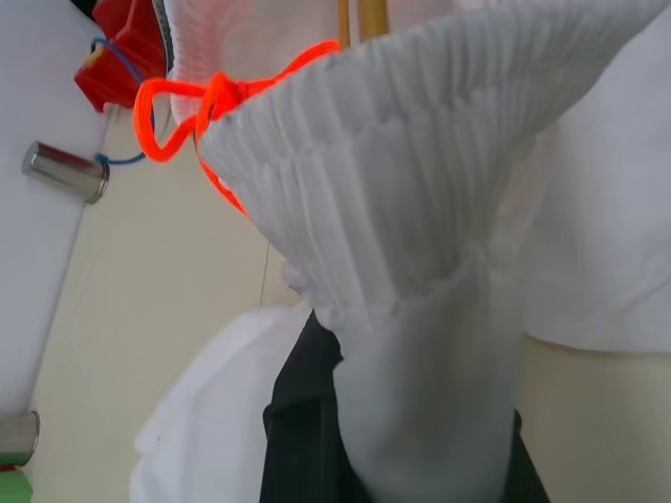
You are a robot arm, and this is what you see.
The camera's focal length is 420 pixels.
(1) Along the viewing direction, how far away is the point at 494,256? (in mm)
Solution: 67 mm
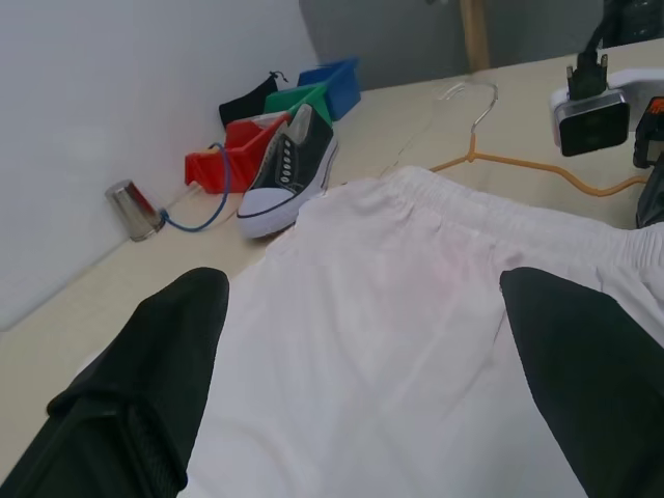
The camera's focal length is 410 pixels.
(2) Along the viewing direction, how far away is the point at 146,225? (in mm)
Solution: 652 mm
